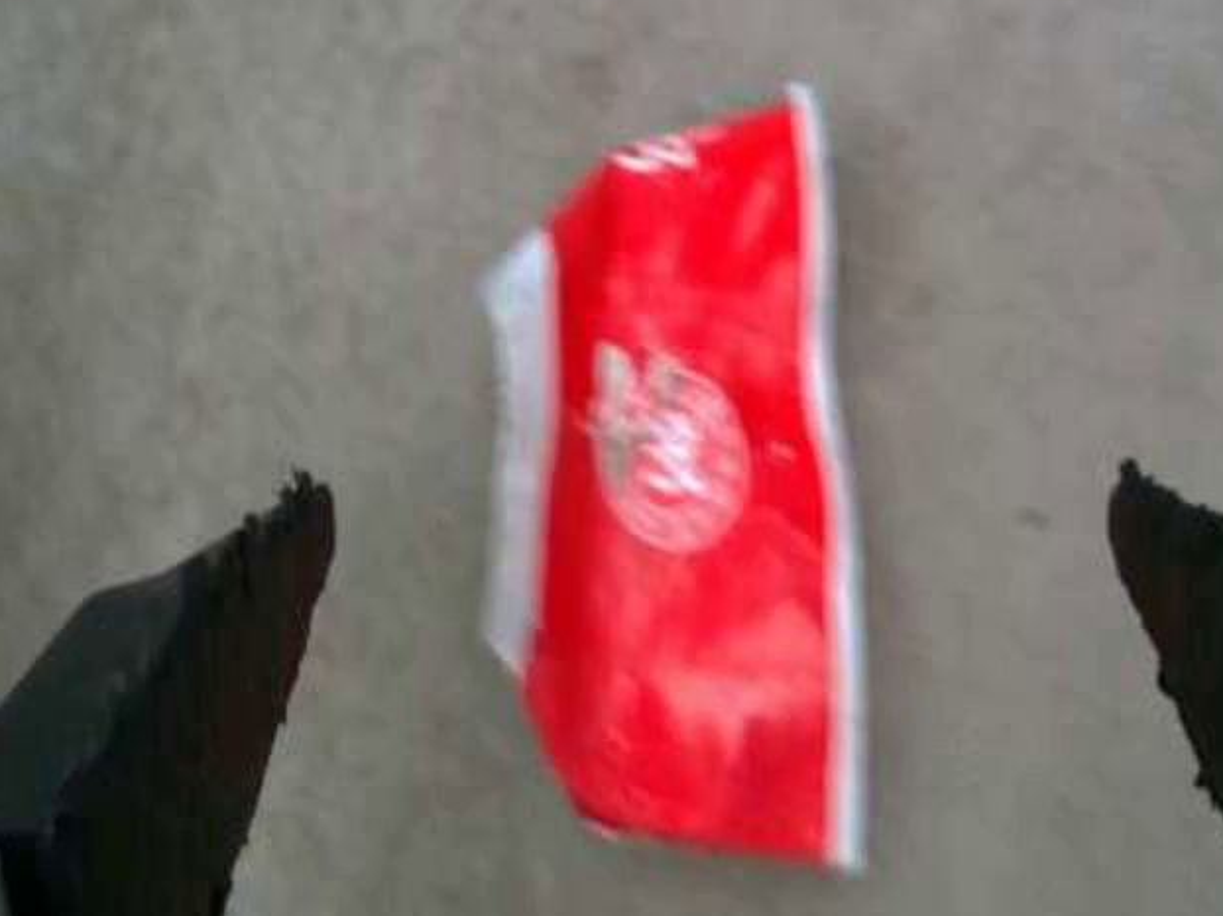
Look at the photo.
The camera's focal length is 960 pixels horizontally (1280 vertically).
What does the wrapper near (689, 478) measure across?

about 94 millimetres

